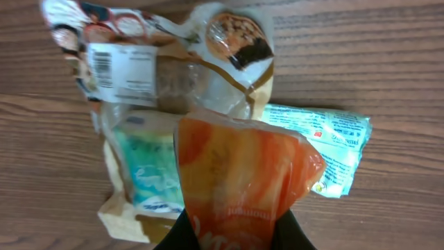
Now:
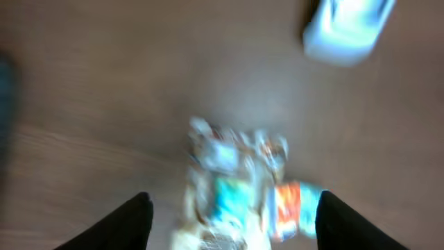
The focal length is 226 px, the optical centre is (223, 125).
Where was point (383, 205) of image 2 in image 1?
out of view
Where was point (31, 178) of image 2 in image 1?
out of view
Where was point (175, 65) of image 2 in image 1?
out of view
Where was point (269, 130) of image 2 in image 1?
out of view
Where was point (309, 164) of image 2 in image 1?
[331, 56]
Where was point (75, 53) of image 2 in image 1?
out of view
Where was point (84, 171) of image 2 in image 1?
out of view
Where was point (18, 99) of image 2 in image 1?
out of view
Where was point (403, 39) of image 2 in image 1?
out of view
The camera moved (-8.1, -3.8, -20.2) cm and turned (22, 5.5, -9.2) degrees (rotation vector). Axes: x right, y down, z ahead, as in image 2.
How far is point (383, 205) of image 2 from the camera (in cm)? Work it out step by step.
Same point in image 1: out of view, so can't triangulate
Depth ≈ 39.9 cm
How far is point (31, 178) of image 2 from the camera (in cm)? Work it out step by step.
Same point in image 1: out of view, so can't triangulate
Depth ≈ 35.7 cm
